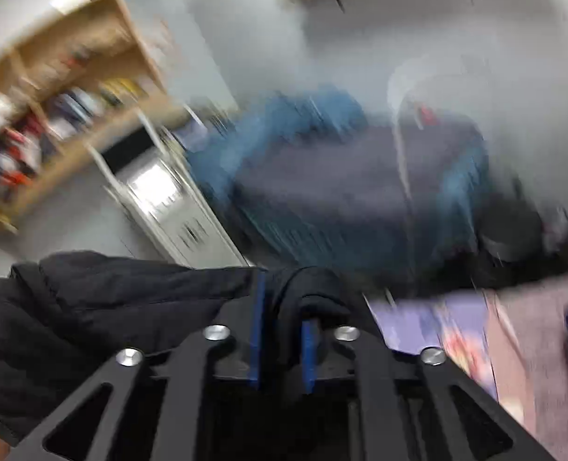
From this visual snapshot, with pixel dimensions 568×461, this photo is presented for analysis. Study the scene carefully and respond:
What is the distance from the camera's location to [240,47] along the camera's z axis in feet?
6.424

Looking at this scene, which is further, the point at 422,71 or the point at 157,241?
the point at 157,241

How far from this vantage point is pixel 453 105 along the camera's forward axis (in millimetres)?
1086

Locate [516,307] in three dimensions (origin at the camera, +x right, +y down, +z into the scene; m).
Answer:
(0.472, 0.168, 0.429)

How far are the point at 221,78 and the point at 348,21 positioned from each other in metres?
1.585

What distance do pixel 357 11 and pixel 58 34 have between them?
171.6 centimetres

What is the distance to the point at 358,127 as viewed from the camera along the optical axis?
4.000 ft

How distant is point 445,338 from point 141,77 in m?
1.914

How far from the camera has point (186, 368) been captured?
69 mm

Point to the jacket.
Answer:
(61, 321)

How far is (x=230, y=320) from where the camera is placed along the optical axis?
9.5 cm

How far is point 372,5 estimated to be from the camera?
1.004 metres

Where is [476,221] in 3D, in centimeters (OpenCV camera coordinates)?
(70.3, -1.9, 88.5)

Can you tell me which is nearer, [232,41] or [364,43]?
[364,43]

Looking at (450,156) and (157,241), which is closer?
(450,156)

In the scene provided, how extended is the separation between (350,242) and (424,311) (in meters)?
0.543

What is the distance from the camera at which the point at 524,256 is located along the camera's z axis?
75.1cm

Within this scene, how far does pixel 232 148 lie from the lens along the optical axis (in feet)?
5.225
